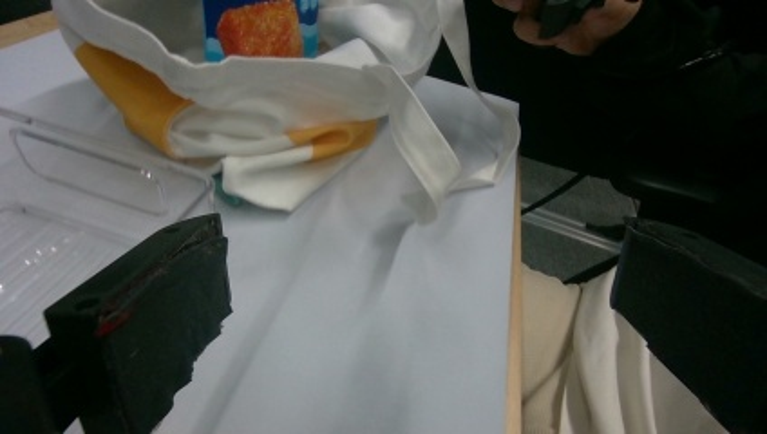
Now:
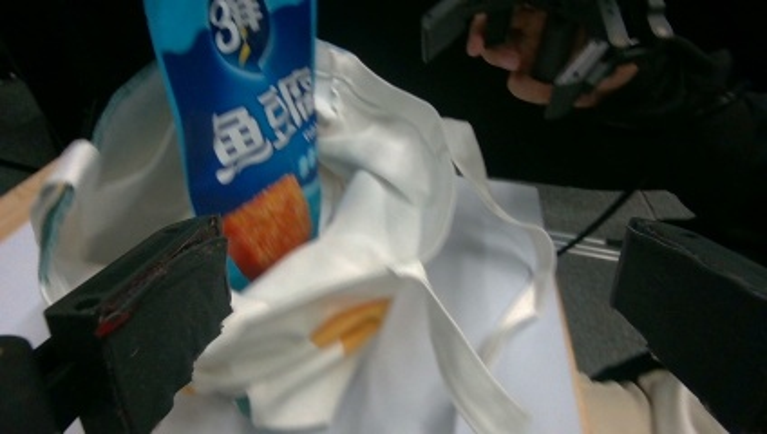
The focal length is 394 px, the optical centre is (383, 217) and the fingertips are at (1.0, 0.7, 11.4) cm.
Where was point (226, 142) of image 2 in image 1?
out of view
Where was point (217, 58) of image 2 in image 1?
out of view
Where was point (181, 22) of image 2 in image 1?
out of view
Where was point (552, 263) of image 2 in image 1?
[516, 143]
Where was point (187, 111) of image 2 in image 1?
out of view
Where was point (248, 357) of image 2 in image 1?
[227, 134]
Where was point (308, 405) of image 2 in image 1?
[274, 193]
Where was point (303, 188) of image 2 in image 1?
[300, 24]
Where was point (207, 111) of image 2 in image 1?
out of view
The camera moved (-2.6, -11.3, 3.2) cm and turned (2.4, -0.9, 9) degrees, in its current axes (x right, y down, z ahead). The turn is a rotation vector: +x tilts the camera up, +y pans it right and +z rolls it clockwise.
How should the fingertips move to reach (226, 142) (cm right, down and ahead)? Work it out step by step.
In image 1: out of view, so can't triangulate
Depth ≈ 23.2 cm
Right of the camera = (x - centre x) × depth / focal length = (226 - 383) × 23.2 / 394 = -9.2 cm
Down from the camera = (y - centre y) × depth / focal length = (142 - 217) × 23.2 / 394 = -4.4 cm
Offset = (right, down, depth) - fingertips = (-9.2, -4.4, 23.2) - (1.0, 0.7, 11.4) = (-10.2, -5.1, 11.8) cm
Between the fingers? no
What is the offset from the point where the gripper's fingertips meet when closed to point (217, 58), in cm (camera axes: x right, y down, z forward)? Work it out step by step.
In image 1: out of view, so can't triangulate
Depth ≈ 21.3 cm
Right of the camera = (x - centre x) × depth / focal length = (217 - 383) × 21.3 / 394 = -9.0 cm
Down from the camera = (y - centre y) × depth / focal length = (58 - 217) × 21.3 / 394 = -8.6 cm
Offset = (right, down, depth) - fingertips = (-9.0, -8.6, 21.3) - (1.0, 0.7, 11.4) = (-10.0, -9.3, 9.9) cm
Between the fingers? no
